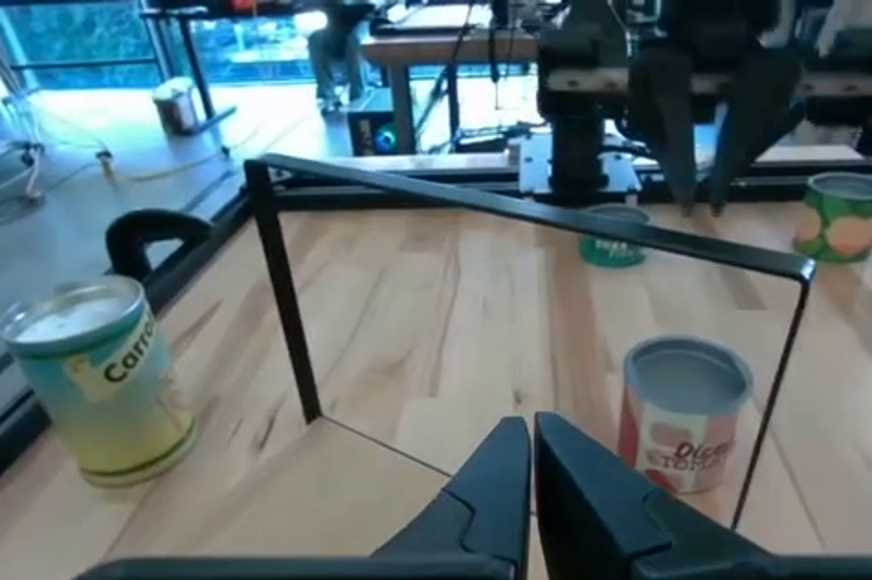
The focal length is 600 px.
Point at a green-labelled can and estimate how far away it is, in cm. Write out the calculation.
Location: (847, 199)
Edge pixels: (832, 261), (853, 176)
Size in pixels = √((853 − 832)² + (261 − 176)²) = 88 px
Actual size ≈ 7.5 cm
Depth = focal length × actual size / size in pixels = 600 × 7.5 / 88 = 51.1 cm
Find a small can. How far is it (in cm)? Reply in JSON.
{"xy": [81, 333], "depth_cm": 28.9}
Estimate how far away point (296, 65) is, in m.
3.981
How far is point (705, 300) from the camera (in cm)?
47.3
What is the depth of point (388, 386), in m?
0.400
